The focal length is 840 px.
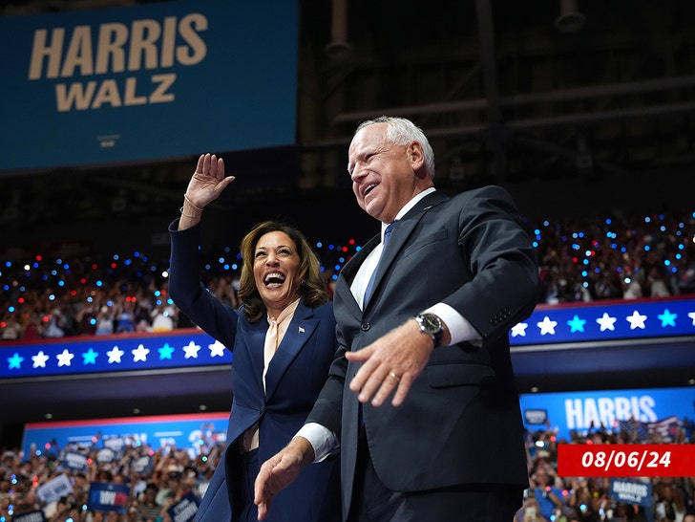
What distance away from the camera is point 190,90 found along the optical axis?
1070 cm

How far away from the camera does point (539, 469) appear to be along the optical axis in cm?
683

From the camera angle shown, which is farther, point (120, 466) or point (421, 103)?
point (421, 103)

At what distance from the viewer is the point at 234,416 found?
7.37ft

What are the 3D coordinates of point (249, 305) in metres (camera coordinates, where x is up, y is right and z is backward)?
(-0.13, -0.29, -2.46)

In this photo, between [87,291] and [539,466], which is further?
[87,291]

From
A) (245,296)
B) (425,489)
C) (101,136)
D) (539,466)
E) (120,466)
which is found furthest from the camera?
(101,136)

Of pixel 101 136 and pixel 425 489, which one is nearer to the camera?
pixel 425 489

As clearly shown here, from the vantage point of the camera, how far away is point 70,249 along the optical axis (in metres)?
14.2

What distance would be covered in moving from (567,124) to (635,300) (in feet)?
12.0

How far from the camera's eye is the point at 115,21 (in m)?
11.3

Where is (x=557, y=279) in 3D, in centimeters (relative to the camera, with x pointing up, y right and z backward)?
(-20, 230, -926)

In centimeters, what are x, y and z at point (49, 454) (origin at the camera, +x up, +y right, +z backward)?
(-236, -364, -1030)

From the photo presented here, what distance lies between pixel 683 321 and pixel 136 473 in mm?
5607

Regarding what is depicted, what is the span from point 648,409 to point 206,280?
5996 millimetres

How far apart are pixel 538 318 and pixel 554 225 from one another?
9.85ft

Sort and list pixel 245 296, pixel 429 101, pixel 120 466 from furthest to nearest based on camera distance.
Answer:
1. pixel 429 101
2. pixel 120 466
3. pixel 245 296

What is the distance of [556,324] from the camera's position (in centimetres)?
868

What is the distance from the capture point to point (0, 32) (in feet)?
37.8

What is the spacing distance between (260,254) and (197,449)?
26.4ft

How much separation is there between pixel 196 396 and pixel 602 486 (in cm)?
564

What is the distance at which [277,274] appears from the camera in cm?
246

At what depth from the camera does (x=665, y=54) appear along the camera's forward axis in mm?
12922
